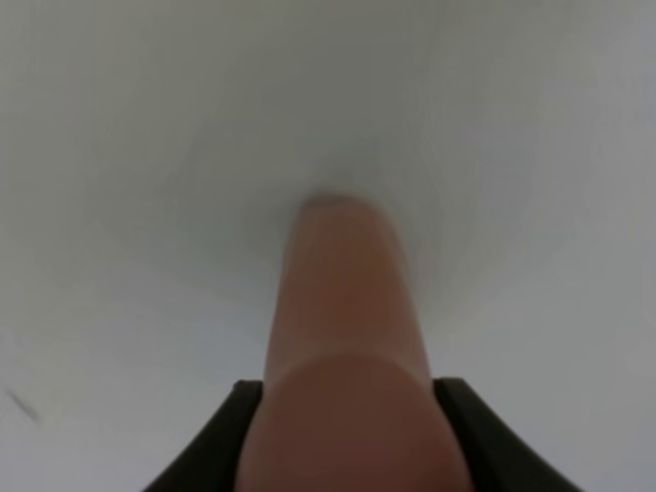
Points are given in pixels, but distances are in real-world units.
| Euclidean point [108, 271]–point [182, 312] | 2.3 cm |
| true distance point [385, 189] to point [276, 79] | 4.0 cm |
| point [276, 79] z distance from camera | 15.3 cm |
| farther of point [385, 189] and point [139, 440] | point [139, 440] |
| depth at point [182, 312] | 17.7 cm |
| camera range to point [605, 353] | 17.9 cm |
